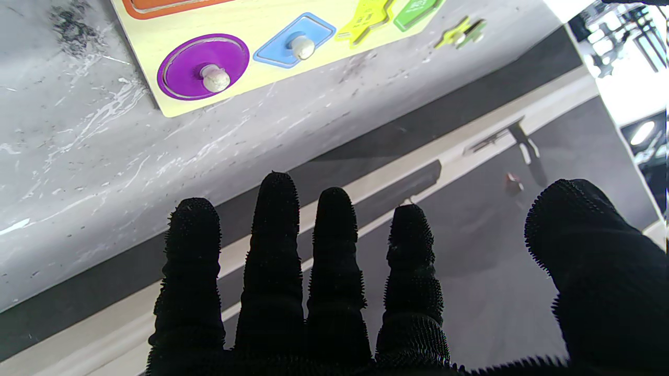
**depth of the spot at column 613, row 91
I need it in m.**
3.006

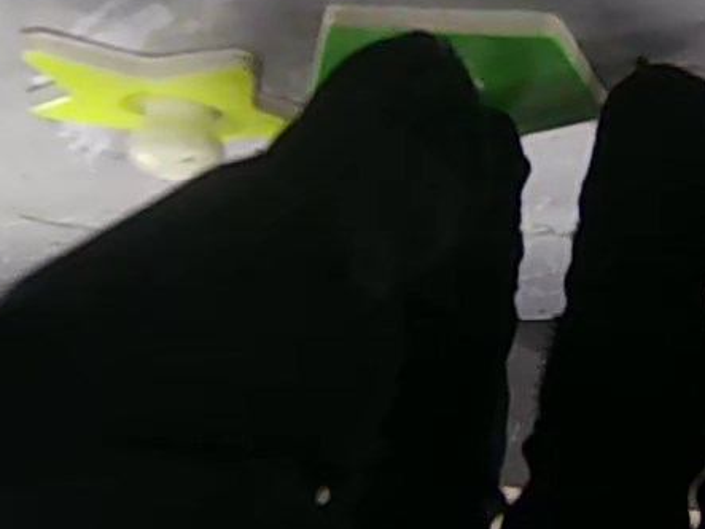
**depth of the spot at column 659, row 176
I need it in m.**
0.103

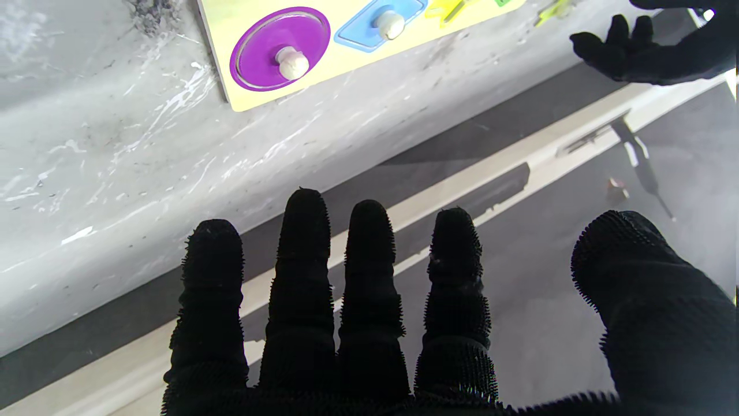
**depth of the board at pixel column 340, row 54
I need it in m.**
0.168

